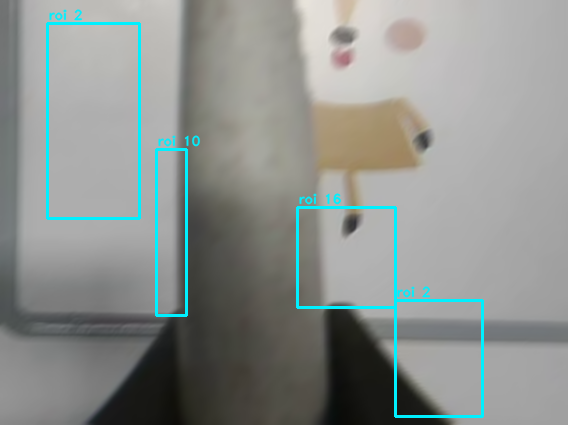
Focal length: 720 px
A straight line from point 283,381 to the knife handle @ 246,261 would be 16 mm long.
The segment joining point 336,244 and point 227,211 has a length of 174 mm.
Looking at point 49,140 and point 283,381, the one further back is point 49,140.
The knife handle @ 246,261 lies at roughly 88 mm from the camera.
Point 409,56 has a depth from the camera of 255 mm.
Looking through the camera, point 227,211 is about 88 mm away.
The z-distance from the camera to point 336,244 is 260 mm.
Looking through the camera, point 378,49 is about 253 mm away.
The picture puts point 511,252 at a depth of 269 mm.
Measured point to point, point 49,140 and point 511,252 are 170 mm apart.
